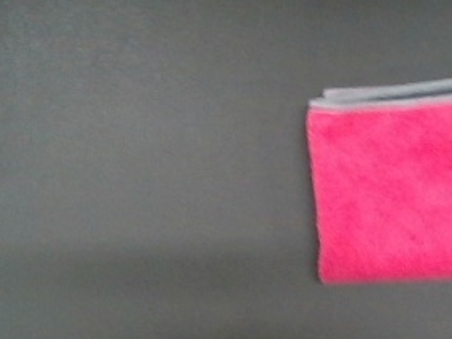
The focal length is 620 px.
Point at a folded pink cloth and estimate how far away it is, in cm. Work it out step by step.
Position in the image: (414, 188)
Endpoints: (408, 85), (423, 280)
Span in pixels = sqrt((423 - 408)^2 + (280 - 85)^2) = 196 px
Actual span: about 12.1 cm
Distance from the camera = focal length * actual span / span in pixels = 620 * 12.1 / 196 = 38.3 cm
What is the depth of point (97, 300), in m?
0.44
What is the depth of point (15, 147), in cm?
43.0
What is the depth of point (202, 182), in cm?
41.3
